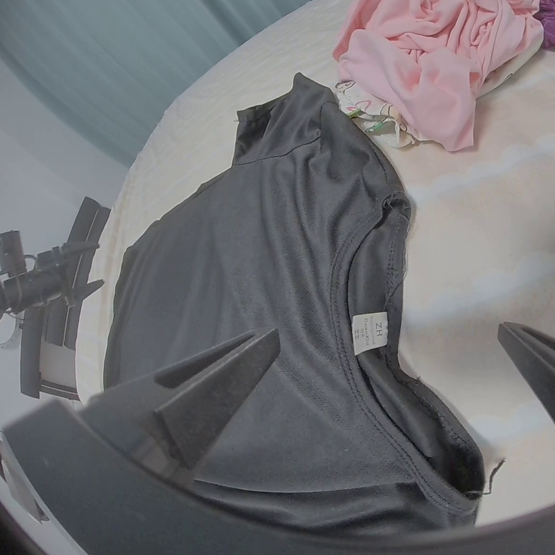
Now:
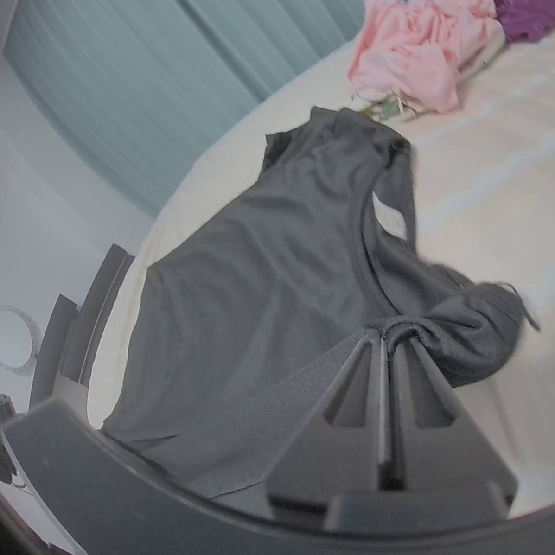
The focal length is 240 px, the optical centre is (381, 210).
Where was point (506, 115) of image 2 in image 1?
[530, 182]
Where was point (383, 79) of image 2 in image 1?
[379, 84]
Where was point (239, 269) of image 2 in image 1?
[211, 302]
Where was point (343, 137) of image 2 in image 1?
[328, 148]
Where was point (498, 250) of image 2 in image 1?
[481, 380]
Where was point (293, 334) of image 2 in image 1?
[275, 405]
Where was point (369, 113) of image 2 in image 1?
[357, 120]
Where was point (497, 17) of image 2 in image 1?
[538, 14]
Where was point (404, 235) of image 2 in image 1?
[387, 336]
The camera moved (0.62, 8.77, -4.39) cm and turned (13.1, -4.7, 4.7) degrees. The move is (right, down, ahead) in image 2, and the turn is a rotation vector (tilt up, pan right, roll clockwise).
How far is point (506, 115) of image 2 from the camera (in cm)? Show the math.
Same point in image 1: (530, 182)
Lens distortion: too large to triangulate
Depth ≈ 18.6 cm
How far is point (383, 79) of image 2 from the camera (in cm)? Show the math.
Same point in image 1: (379, 84)
Lens distortion: too large to triangulate
Depth ≈ 25.2 cm
